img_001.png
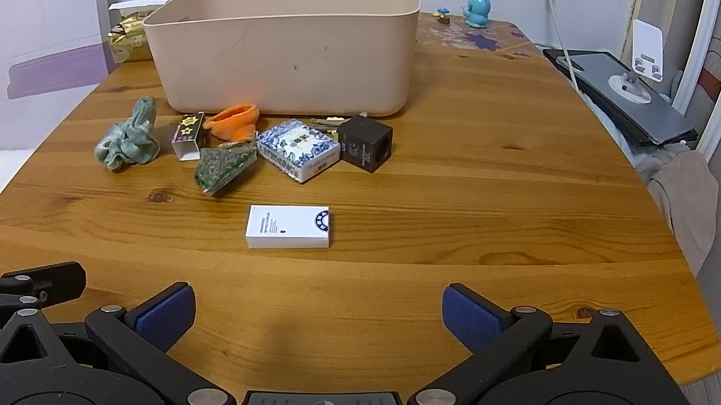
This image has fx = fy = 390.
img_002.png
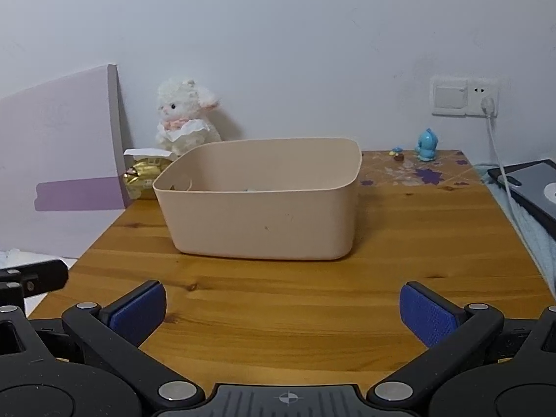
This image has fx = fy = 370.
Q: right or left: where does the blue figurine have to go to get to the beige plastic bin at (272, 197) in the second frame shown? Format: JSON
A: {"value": "left"}
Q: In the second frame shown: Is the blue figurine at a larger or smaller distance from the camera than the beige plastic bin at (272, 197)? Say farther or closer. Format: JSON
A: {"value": "farther"}
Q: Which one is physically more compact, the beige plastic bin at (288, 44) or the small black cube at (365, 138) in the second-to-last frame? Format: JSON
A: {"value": "small black cube"}
